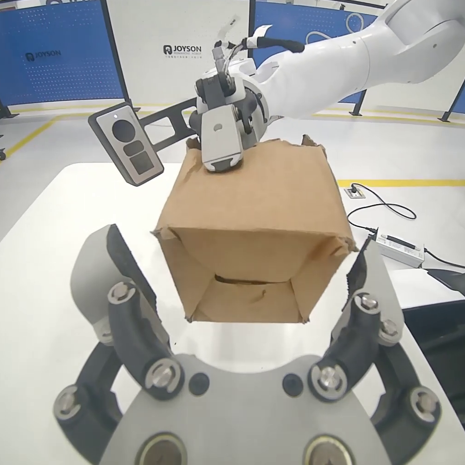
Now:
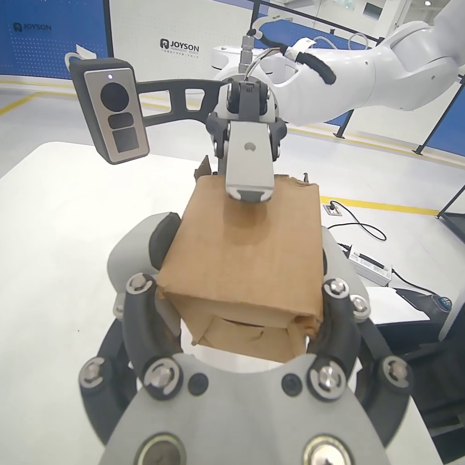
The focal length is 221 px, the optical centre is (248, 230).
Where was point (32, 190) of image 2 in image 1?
[62, 212]
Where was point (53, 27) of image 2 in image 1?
[63, 52]
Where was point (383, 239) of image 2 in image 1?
[413, 217]
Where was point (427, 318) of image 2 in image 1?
[463, 297]
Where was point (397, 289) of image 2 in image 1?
[429, 270]
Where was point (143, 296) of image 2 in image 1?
moved
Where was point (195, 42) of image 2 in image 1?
[197, 43]
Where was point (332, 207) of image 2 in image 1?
[354, 189]
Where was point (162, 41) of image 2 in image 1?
[165, 47]
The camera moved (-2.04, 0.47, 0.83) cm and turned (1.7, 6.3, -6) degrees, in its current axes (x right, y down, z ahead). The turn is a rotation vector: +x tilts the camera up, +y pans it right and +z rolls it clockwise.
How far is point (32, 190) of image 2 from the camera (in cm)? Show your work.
Match in image 1: (62, 212)
Lens distortion: too large to triangulate
Estimated depth ≈ 34.4 cm
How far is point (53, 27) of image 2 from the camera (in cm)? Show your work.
Match in image 1: (63, 52)
Lens distortion: too large to triangulate
Estimated depth ≈ 192.0 cm
